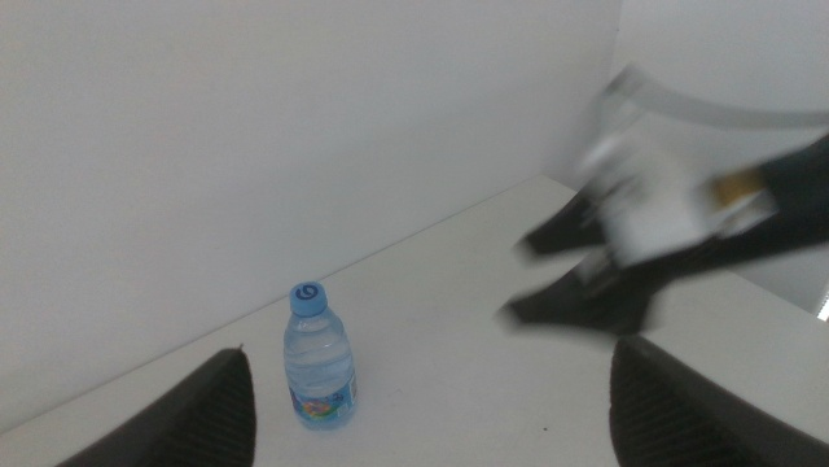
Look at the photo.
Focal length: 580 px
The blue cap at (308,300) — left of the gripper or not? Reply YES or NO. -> YES
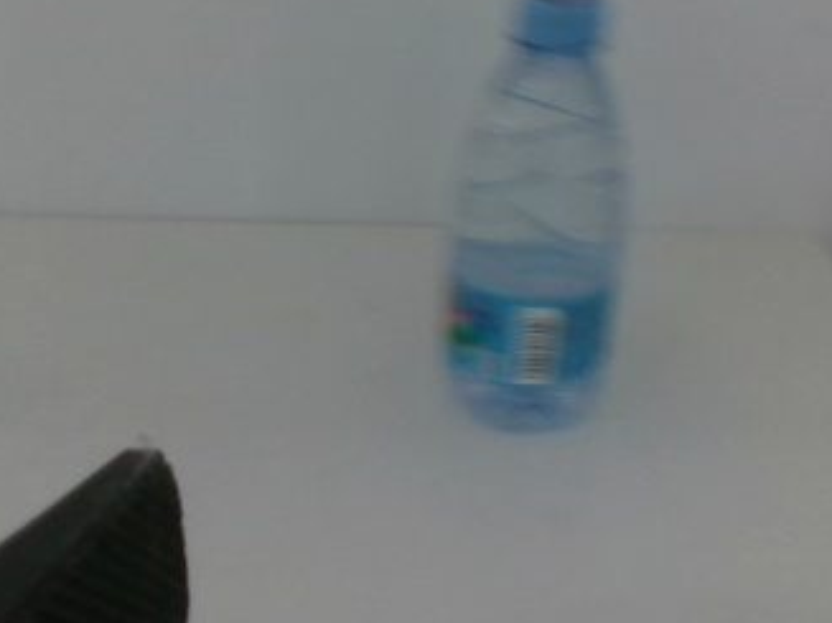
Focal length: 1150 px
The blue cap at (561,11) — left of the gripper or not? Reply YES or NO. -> NO
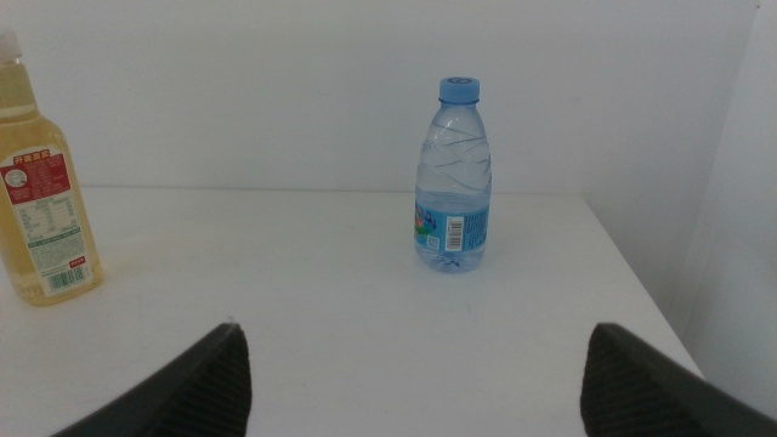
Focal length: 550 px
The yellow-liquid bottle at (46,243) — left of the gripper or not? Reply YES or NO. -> YES
